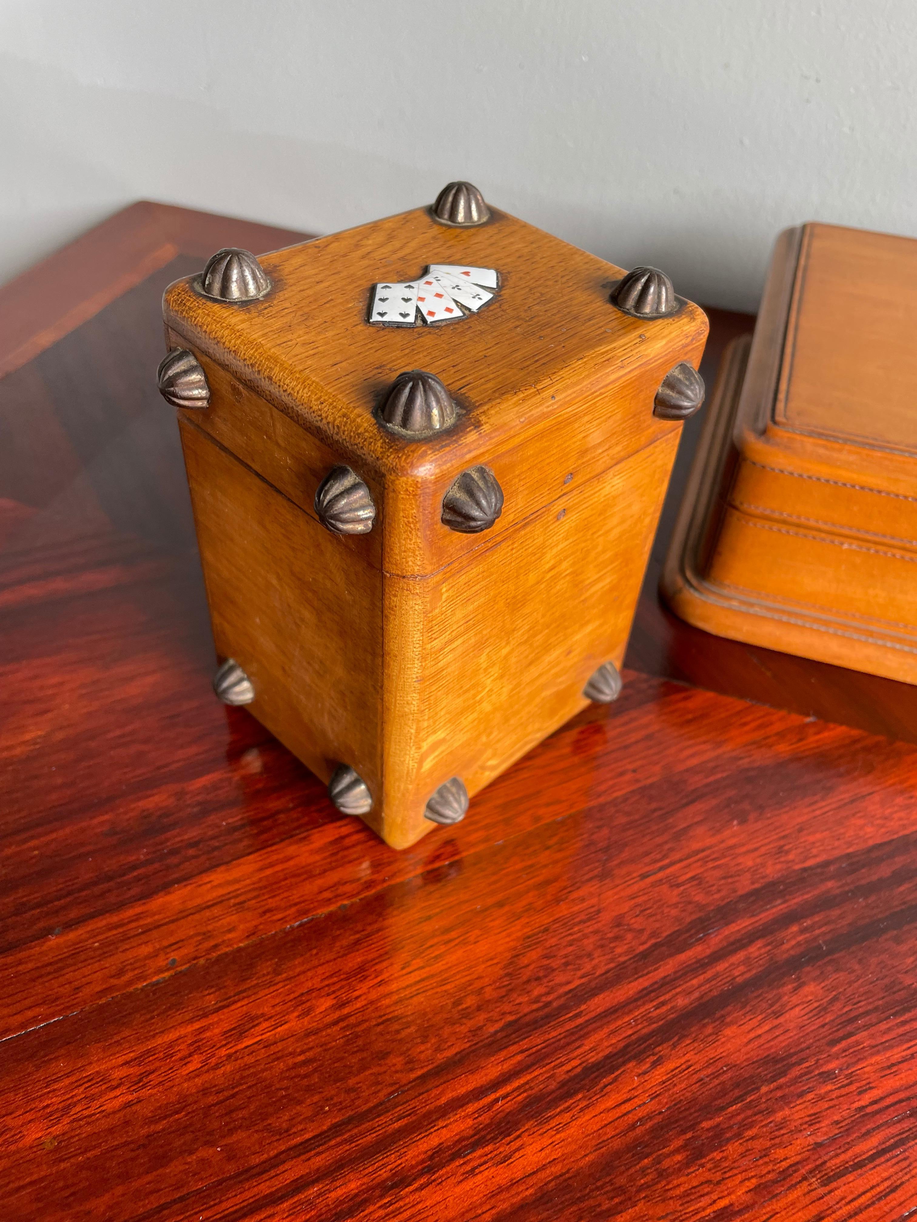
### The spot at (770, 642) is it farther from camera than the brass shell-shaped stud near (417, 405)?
Yes

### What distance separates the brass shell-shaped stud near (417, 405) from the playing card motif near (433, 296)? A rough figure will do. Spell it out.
Forty-three millimetres

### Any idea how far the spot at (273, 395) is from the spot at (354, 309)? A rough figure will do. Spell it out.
Twenty-eight millimetres

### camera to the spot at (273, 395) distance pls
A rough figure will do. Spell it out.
Two hundred sixty-two millimetres

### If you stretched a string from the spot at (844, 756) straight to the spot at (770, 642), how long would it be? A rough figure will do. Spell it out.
Thirty-five millimetres

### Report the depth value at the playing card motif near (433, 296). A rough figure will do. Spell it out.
Two hundred eighty-two millimetres

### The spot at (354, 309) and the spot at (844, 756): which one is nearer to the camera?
The spot at (354, 309)

